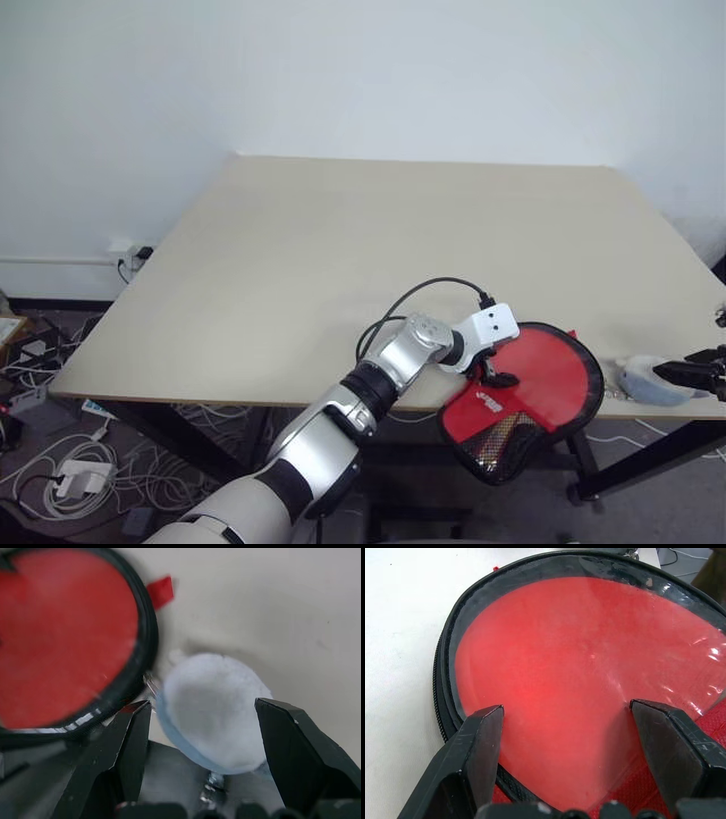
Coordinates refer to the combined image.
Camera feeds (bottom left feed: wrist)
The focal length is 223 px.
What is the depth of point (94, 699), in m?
0.18
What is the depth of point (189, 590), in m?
0.21
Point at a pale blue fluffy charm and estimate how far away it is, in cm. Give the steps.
Location: (212, 715)
Edge pixels: (206, 768), (218, 654)
Apparent size = sqrt((218 - 206)**2 + (768 - 654)**2) = 115 px
Physical size ~ 6.9 cm
Depth = focal length * physical size / apparent size = 223 * 6.9 / 115 = 13.4 cm
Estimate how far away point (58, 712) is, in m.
0.18
